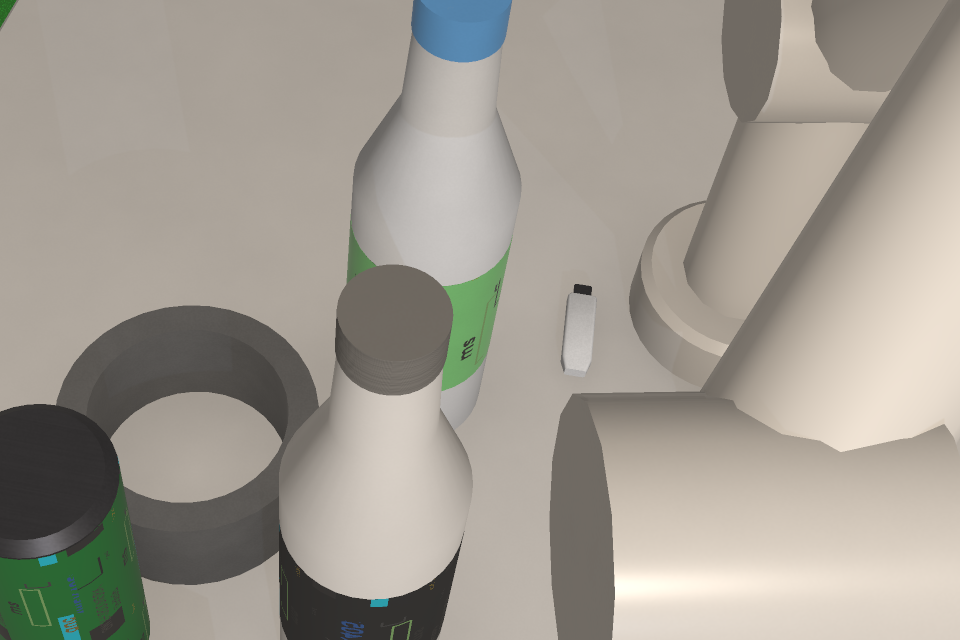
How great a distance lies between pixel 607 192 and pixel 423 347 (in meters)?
0.35

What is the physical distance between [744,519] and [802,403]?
0.093 ft

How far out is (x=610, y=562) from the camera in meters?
0.28

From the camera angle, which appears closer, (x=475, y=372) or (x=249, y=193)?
(x=475, y=372)

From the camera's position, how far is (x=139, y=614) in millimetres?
530

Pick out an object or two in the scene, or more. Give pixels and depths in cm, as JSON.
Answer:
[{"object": "plug", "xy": [578, 331], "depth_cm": 65.5}, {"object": "bottle", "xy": [376, 474], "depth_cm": 41.9}]

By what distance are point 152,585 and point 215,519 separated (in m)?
0.06

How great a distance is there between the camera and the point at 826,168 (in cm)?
55.0

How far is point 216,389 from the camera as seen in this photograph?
62.3cm

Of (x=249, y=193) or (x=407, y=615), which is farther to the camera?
(x=249, y=193)

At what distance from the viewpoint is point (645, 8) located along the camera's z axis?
0.78m

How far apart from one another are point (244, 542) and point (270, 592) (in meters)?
0.03

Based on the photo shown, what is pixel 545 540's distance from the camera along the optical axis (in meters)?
0.60

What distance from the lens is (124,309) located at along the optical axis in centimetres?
64.4

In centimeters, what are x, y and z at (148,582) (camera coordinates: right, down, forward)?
(-12.9, 10.2, 57.7)

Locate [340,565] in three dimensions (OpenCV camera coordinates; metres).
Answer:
(-0.042, 0.073, 0.443)

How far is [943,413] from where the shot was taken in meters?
0.30

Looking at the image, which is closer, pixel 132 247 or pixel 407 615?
pixel 407 615
